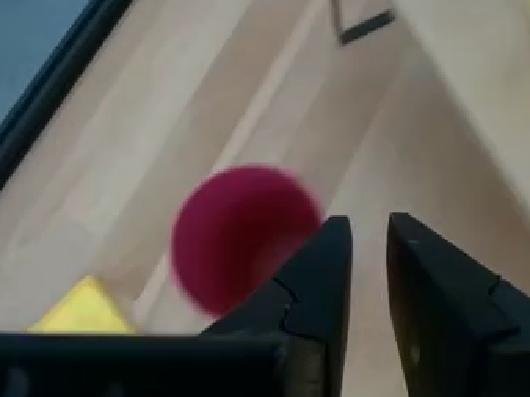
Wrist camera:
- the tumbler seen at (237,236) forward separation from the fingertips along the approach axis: 175 mm
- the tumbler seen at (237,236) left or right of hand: left
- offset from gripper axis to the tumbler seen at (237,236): 63 mm to the left; 98 mm down
